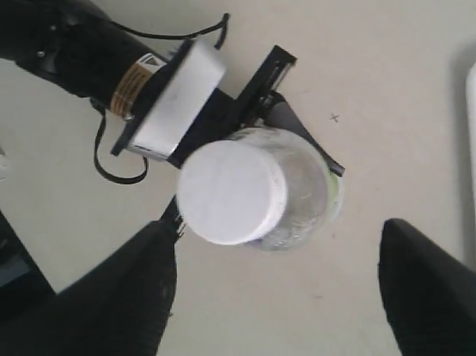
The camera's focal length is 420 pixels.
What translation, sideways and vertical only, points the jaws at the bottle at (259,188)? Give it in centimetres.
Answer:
Left: 0.7cm, up: 0.1cm
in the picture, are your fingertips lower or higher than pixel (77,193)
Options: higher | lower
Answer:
lower
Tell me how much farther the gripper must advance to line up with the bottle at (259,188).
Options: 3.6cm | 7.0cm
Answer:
3.6cm
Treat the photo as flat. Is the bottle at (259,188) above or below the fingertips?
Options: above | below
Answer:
above
